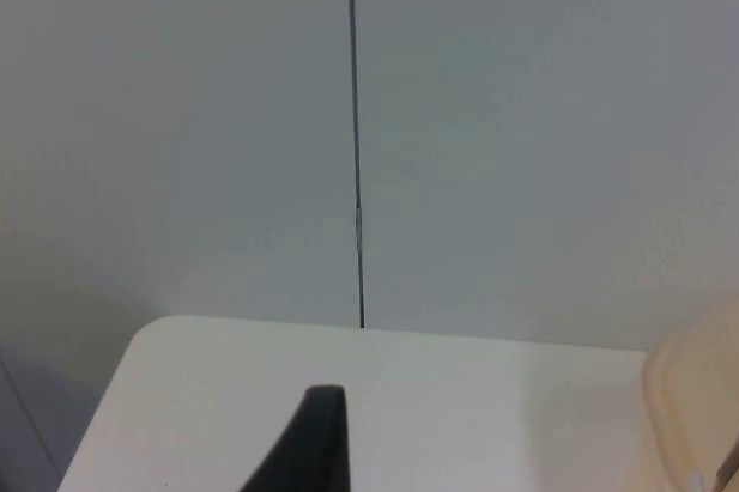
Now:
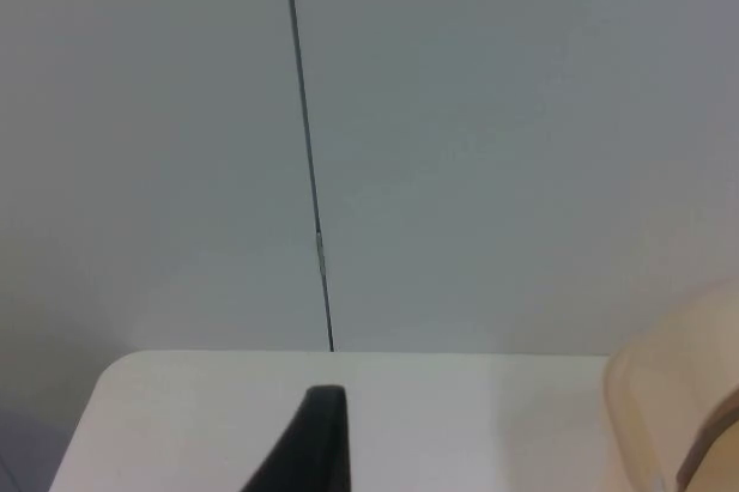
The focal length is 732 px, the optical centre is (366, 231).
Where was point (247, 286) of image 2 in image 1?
[283, 259]
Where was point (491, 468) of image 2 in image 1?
[518, 455]
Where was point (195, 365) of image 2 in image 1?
[227, 334]
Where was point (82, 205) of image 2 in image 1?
[126, 169]
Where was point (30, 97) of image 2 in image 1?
[82, 58]
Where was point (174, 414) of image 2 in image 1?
[204, 381]
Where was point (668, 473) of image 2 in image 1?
[708, 470]
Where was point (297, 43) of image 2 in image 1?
[352, 17]
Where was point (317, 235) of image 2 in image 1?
[357, 212]
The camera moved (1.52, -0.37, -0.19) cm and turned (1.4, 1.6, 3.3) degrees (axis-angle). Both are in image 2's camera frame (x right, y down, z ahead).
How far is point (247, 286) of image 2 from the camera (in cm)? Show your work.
In image 1: (283, 259)
Lens distortion: small
Without the rotation = (283, 259) rotated by (-1.4, -1.6, -3.3) degrees = (264, 282)
Shift in x = 264 − 247 = 17 px
Pixels from centre = 264 − 366 = -102 px
Depth = (focal length × move right − pixels from centre × move ahead) / shift = (732 × 1.52 − (-102) × (-0.19)) / 17 = (1112.64 − 19.38) / 17 = 1093.26 / 17 = 64.3 cm
